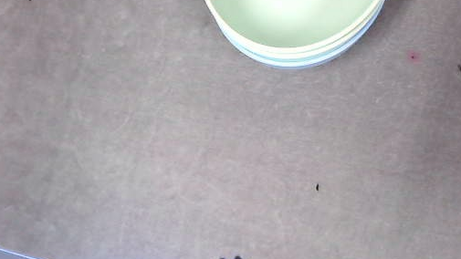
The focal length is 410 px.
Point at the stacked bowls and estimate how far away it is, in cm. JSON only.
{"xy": [294, 13], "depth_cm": 35.9}
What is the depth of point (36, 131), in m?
0.41
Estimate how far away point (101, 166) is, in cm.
39.7
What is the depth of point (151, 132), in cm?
38.8
